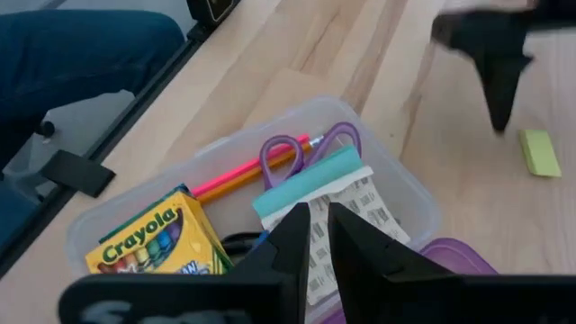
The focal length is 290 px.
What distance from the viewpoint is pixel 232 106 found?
0.272 metres

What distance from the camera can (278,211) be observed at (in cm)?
18.4

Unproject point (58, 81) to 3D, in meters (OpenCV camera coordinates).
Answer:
(-0.442, -0.156, 0.550)

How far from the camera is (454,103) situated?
27.6cm

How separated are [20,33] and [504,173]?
764mm

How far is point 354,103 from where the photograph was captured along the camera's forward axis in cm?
27.5

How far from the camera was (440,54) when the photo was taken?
30.6 cm

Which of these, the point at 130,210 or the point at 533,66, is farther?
the point at 533,66

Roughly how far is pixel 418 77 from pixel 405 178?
0.117 meters

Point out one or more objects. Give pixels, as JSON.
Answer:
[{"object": "clear box", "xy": [396, 193]}]

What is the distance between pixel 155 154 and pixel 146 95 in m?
0.069

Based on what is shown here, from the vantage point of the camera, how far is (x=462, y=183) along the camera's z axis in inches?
9.32

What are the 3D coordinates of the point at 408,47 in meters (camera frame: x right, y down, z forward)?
(0.128, -0.125, 0.311)

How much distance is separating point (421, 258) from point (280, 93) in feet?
0.776

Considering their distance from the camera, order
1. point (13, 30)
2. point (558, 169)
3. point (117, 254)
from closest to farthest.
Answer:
point (117, 254) → point (558, 169) → point (13, 30)

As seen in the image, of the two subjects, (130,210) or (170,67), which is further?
(170,67)

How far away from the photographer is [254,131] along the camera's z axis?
257 millimetres

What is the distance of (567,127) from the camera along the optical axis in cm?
26.3
